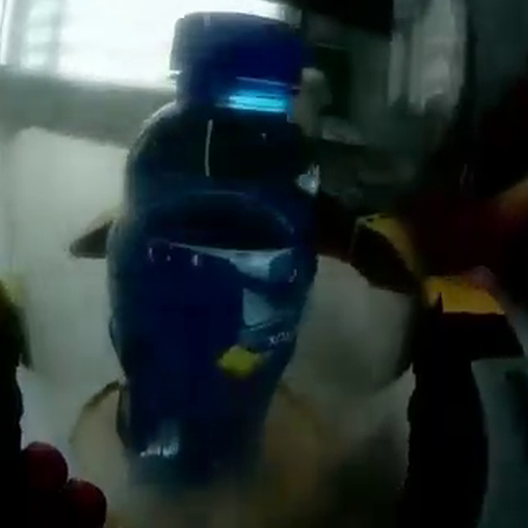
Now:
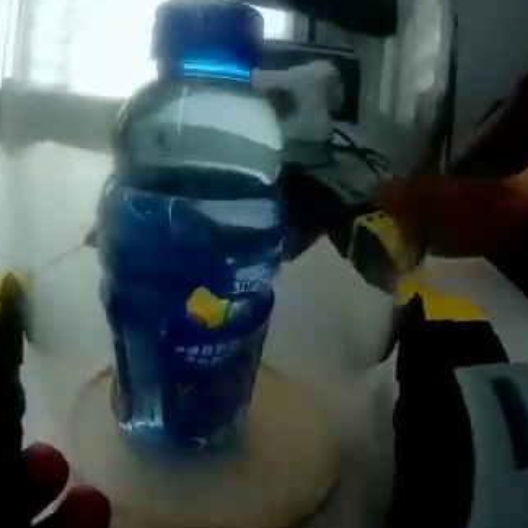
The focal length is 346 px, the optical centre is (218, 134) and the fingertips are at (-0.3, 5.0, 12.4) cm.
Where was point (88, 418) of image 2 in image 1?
[89, 440]
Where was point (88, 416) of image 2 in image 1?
[90, 439]
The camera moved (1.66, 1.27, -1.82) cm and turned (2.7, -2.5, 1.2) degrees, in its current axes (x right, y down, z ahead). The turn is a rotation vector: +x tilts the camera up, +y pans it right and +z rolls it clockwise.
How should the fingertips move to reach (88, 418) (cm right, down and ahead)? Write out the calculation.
In image 1: (89, 440)
Lens distortion: too large to triangulate
Depth by eye ≈ 14.2 cm
Right of the camera ≈ -7.7 cm
Down from the camera ≈ 16.9 cm
Offset = (right, down, depth) − fingertips = (-7.7, 16.9, 14.2) − (-0.3, 5.0, 12.4) = (-7.4, 11.9, 1.8) cm
Between the fingers? no
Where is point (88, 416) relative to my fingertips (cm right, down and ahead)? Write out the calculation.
In image 1: (90, 439)
Lens distortion: too large to triangulate
Depth by eye ≈ 14.3 cm
Right of the camera ≈ -7.7 cm
Down from the camera ≈ 16.9 cm
Offset = (right, down, depth) − fingertips = (-7.7, 16.9, 14.3) − (-0.3, 5.0, 12.4) = (-7.4, 11.9, 1.9) cm
Between the fingers? no
